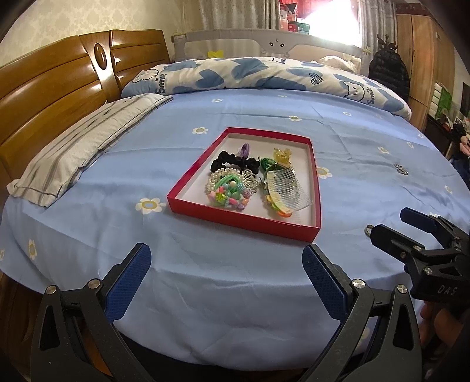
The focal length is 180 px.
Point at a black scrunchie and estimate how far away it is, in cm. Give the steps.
Position in the image: (250, 163)
Opposite edges: (213, 161), (259, 163)
Size in pixels = √((259 − 213)² + (163 − 161)²) = 46 px
Actual size ≈ 8.6 cm
Distance = focal length × actual size / size in pixels = 180 × 8.6 / 46 = 33.7 cm
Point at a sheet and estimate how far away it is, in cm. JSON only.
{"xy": [240, 303], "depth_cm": 16.3}
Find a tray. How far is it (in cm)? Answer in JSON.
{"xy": [253, 217], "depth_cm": 21.4}
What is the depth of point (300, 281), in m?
0.173
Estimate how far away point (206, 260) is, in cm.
20.0
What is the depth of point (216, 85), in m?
0.849
